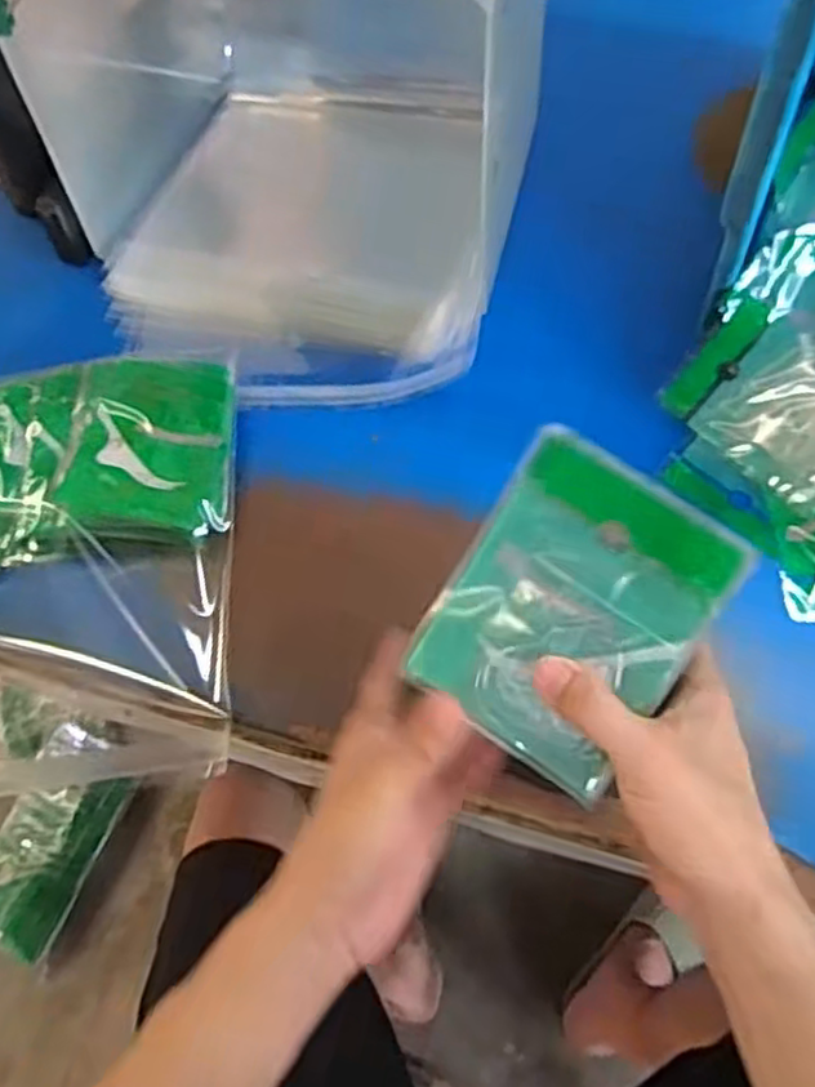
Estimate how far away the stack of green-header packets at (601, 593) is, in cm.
39.0
